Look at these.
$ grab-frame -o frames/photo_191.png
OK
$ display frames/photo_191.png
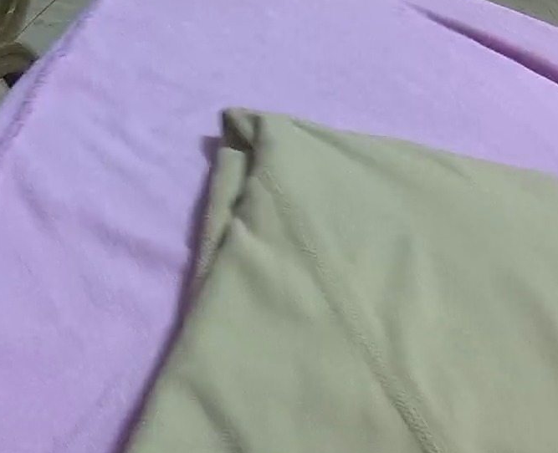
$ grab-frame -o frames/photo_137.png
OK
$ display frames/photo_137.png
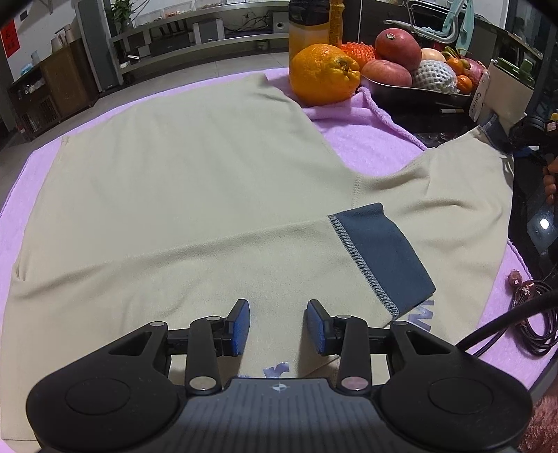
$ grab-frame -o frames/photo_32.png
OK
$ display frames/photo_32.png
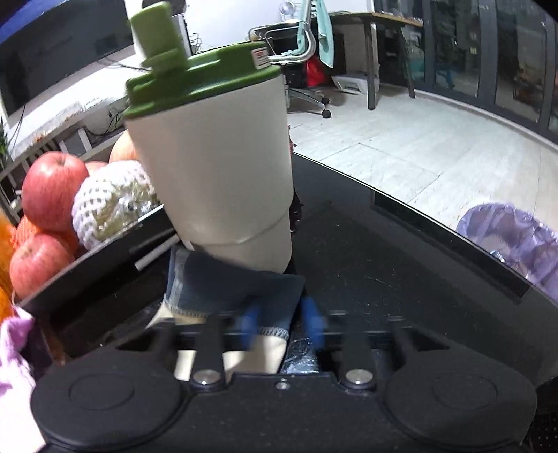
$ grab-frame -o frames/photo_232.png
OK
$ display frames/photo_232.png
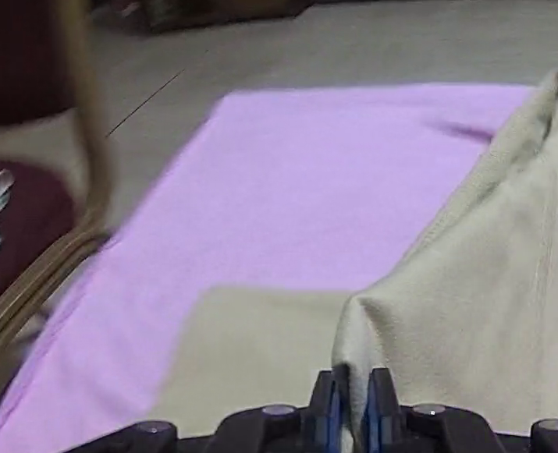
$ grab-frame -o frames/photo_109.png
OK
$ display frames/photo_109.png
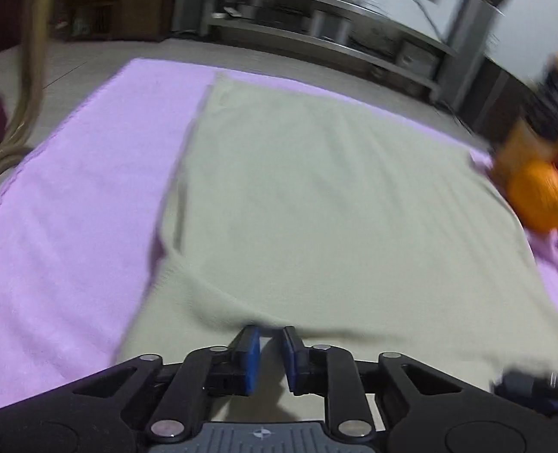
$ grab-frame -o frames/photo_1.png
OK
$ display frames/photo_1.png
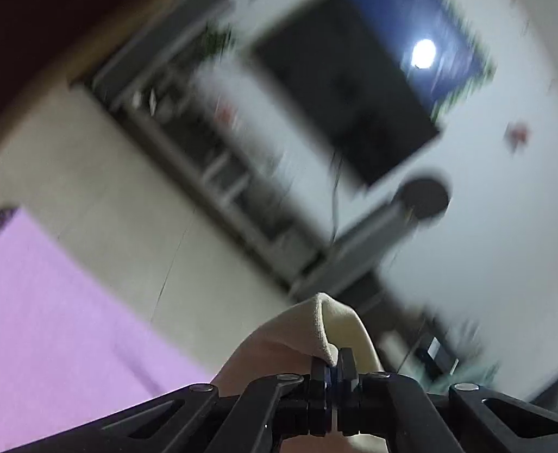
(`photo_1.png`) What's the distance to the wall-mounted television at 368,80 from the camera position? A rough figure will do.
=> 243 centimeters.
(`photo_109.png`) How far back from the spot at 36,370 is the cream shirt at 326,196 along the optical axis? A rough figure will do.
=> 15 centimeters.
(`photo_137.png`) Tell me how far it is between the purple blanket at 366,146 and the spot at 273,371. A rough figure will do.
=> 25 centimeters.
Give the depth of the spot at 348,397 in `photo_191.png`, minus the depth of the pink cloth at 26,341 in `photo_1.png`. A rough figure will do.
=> -28 centimeters.
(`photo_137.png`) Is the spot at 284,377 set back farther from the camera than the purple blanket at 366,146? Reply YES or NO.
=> NO.
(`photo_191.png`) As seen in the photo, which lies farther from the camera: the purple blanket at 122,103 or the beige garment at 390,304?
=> The purple blanket.
